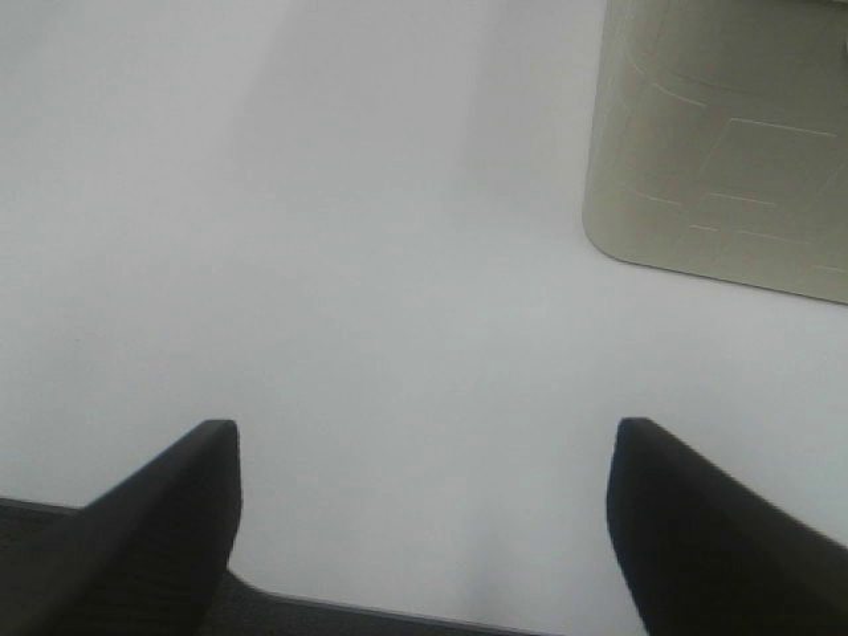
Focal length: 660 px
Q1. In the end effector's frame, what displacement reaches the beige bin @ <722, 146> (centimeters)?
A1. 13.3 right; 2.9 up; 19.0 forward

